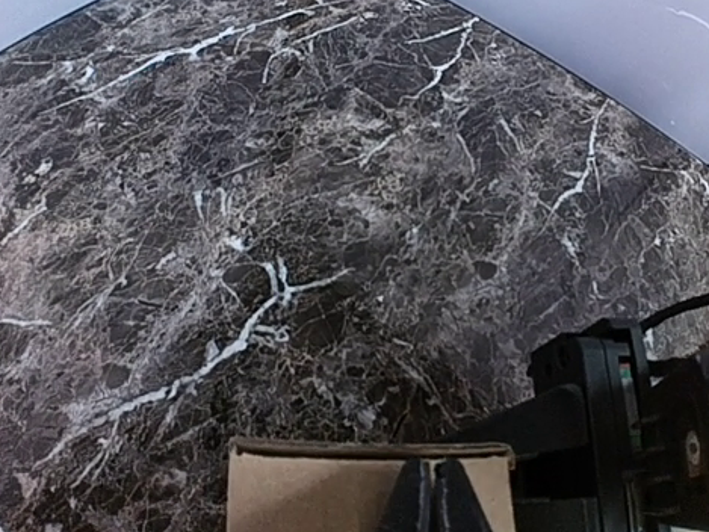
In the wrist cam view, is the box near (307, 502) up or down from where the gripper points, and by how much? Answer in mm. Answer in JSON. Positive means up.
Answer:
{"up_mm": -1}
How far into the scene is the box near (307, 502), counting from the camera? Answer in mm. Answer in JSON.
Answer:
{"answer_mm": 87}
In image terms, is the box near (307, 502) left of the end effector? Answer in JSON.
Answer:
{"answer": true}
